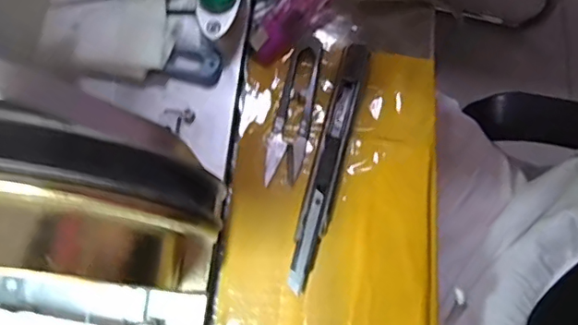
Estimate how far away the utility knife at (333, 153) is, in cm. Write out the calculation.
Edges: (359, 45), (295, 293)
Actual size across the line of sight ≈ 15.6 cm
Apparent size = √((359 − 295)² + (293 − 45)²) = 256 px
Focal length ≈ 540 px
Depth = focal length × actual size / apparent size = 540 × 15.6 / 256 = 32.9 cm
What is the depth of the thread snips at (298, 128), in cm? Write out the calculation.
Edges: (315, 37), (288, 183)
Actual size across the line of sight ≈ 9.4 cm
Apparent size = √((315 − 288)² + (183 − 37)²) = 148 px
Depth = focal length × actual size / apparent size = 540 × 9.4 / 148 = 34.3 cm
